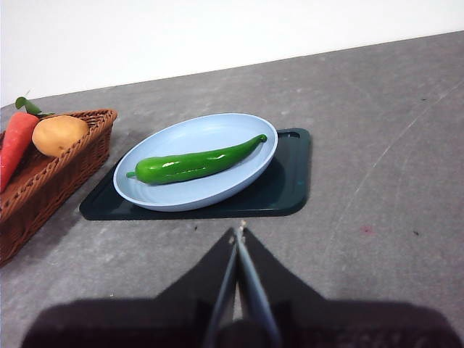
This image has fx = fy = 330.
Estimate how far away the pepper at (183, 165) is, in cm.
39.5
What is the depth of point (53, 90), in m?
0.874
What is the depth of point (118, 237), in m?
0.341
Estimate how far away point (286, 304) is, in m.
0.064
